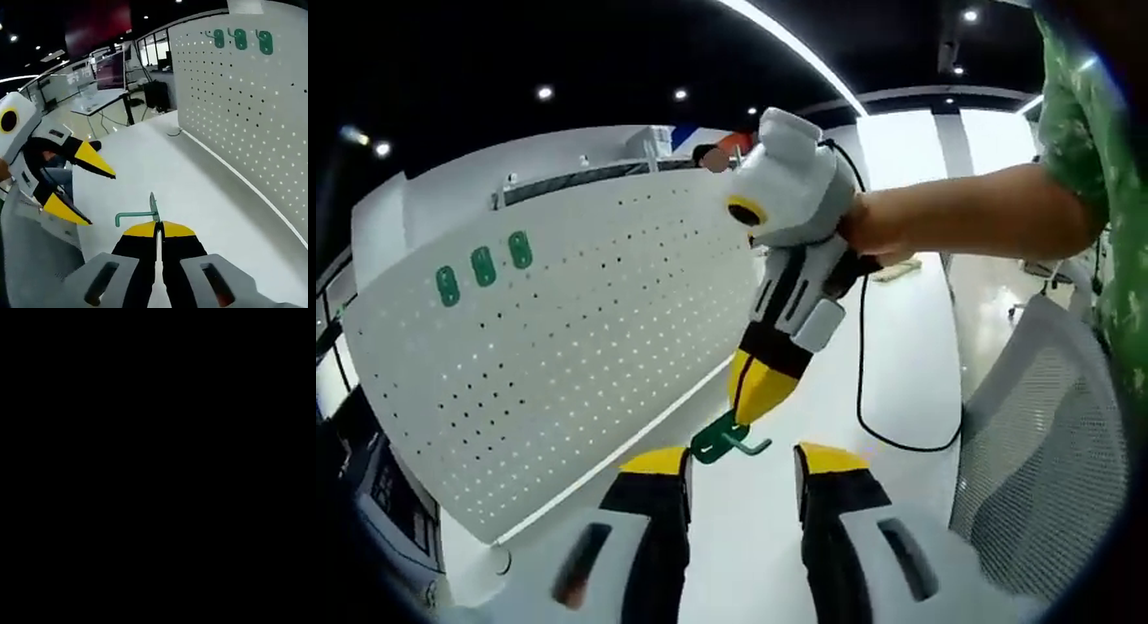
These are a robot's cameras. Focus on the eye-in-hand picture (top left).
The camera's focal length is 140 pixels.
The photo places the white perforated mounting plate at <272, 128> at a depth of 0.17 meters.
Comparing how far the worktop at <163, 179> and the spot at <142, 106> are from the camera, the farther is the spot at <142, 106>.
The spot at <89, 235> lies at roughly 0.24 meters from the camera.
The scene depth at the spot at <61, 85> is 4.55 meters.
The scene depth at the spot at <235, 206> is 0.24 meters.
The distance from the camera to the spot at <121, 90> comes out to 0.68 meters.
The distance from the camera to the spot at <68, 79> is 4.65 meters.
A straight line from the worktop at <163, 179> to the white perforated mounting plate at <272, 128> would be 0.28 meters long.
